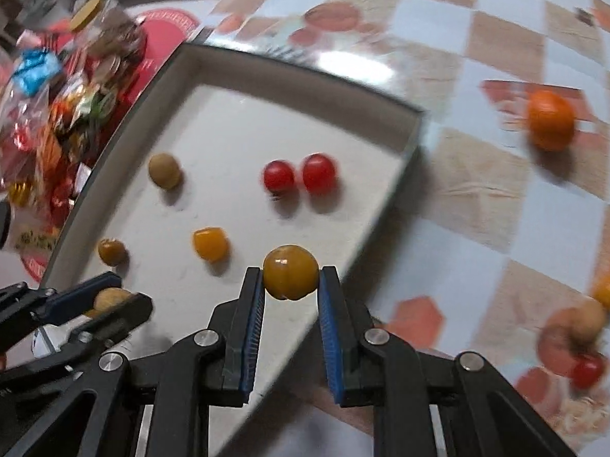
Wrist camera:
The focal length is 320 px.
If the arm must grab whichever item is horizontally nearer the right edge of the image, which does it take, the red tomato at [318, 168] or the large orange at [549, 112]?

the large orange

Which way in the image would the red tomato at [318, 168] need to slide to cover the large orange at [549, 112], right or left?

right

